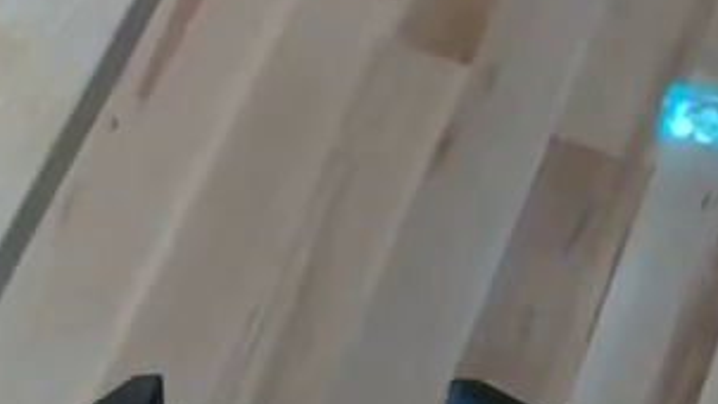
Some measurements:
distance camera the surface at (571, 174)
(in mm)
345 millimetres
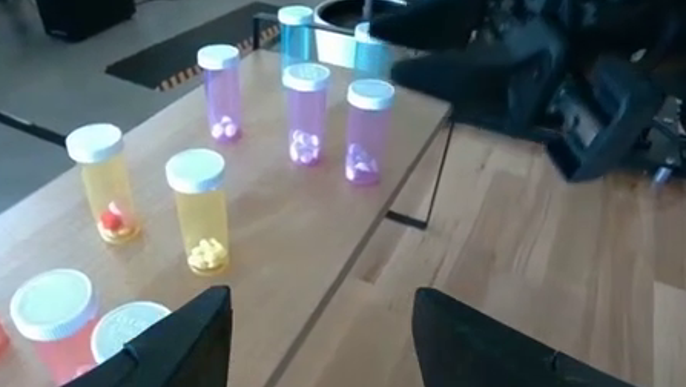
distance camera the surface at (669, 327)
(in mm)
438 millimetres
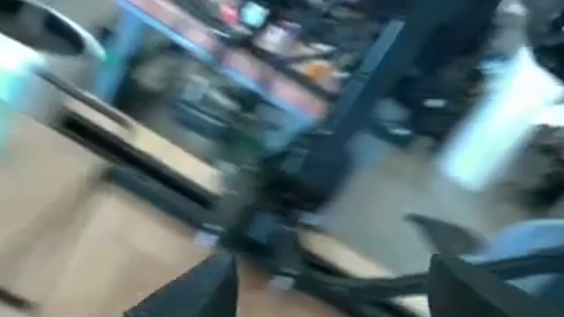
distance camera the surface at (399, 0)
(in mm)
517 millimetres
